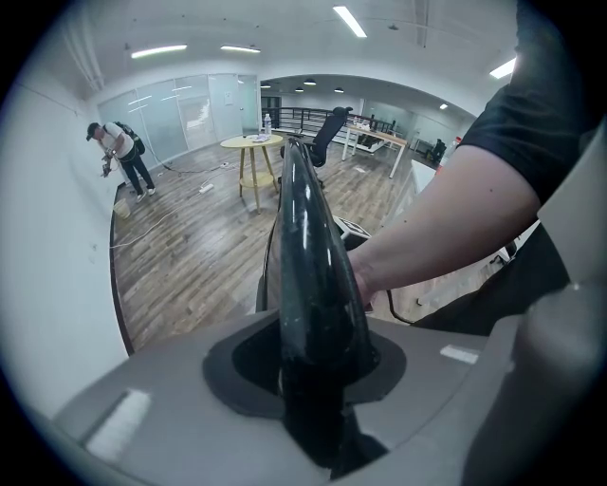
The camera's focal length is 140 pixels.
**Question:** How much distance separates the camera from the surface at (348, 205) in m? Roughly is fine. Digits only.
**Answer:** 1.7

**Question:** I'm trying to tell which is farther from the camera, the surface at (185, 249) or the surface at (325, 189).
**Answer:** surface at (325, 189)

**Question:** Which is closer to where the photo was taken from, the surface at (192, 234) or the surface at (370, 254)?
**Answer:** surface at (370, 254)

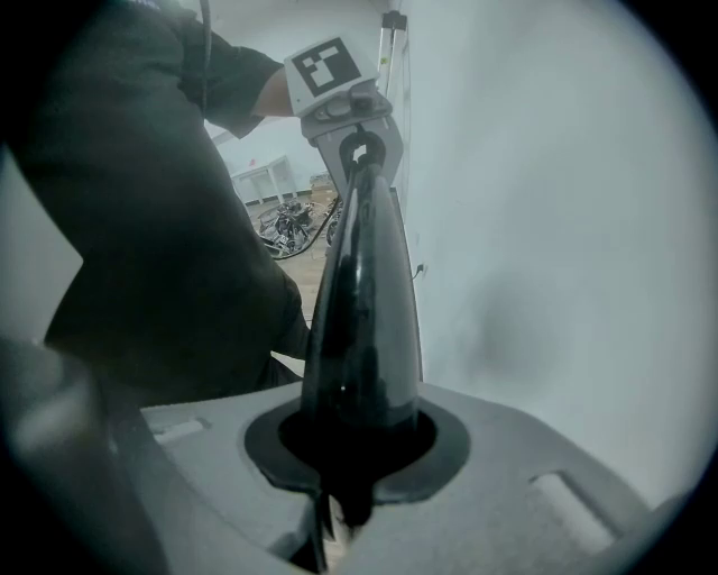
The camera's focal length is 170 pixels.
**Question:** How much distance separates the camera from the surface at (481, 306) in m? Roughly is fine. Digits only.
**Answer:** 0.4

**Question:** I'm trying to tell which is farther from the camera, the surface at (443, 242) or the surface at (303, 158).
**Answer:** surface at (303, 158)

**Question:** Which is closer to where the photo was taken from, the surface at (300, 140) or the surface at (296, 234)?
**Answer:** surface at (296, 234)

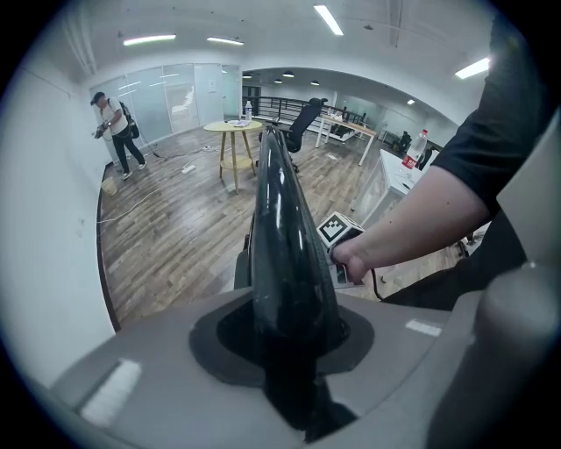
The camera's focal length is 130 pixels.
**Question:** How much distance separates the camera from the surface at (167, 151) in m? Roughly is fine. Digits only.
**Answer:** 2.2

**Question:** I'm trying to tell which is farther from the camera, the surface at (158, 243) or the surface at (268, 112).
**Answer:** surface at (268, 112)

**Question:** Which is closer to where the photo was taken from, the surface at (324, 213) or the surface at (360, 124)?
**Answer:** surface at (324, 213)

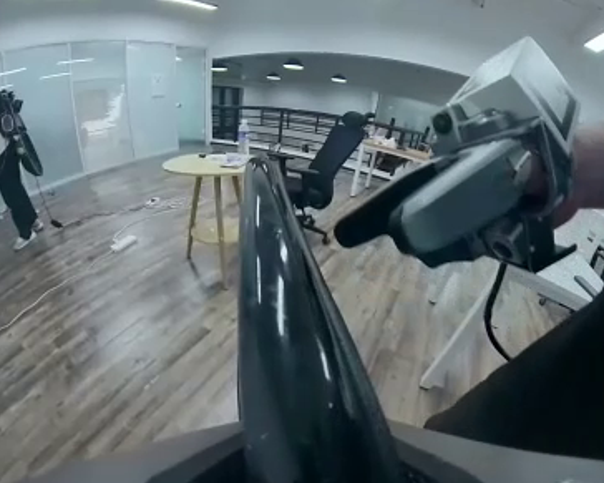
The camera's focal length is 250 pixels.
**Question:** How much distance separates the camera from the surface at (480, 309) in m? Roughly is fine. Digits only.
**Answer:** 0.7

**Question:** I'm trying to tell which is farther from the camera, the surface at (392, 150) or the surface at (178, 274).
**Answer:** surface at (392, 150)

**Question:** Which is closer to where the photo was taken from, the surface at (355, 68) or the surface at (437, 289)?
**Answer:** surface at (437, 289)

